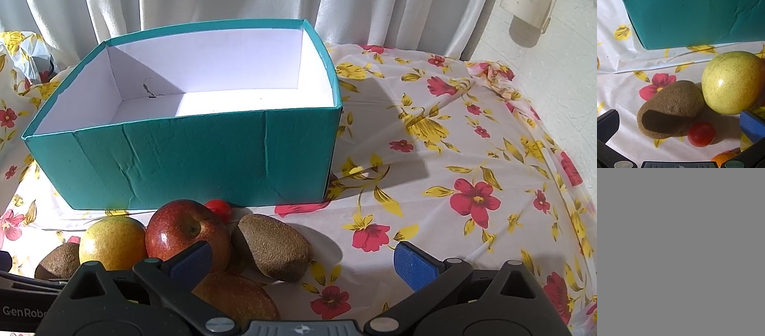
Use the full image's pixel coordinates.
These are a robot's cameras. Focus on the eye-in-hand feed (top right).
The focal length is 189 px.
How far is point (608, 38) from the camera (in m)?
0.246
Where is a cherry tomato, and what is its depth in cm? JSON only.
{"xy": [700, 133], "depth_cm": 17.1}
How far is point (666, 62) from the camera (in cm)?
22.4
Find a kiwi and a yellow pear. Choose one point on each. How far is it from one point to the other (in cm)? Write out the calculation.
Kiwi: at (671, 108), depth ≈ 16.3 cm
Yellow pear: at (732, 81), depth ≈ 15.6 cm
Difference across the image ≈ 5.7 cm
Depth difference = 16.3 − 15.6 = 0.7 cm
Straight-line distance = √(difference across the image² + depth difference²) = √(5.7² + 0.7²) = 5.7 cm
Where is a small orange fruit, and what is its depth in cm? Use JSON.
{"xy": [722, 157], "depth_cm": 15.3}
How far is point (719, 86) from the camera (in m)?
0.160
